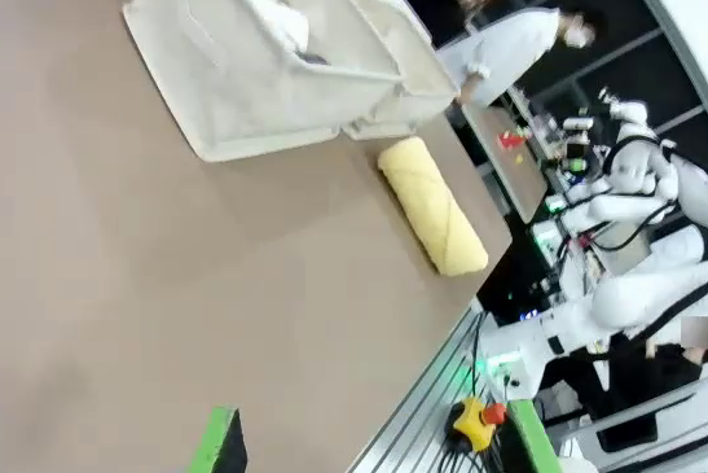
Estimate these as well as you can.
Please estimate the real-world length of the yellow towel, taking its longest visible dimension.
222 mm or so.
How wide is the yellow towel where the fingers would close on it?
Around 76 mm across.
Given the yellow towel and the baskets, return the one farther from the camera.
The yellow towel is the more distant one.
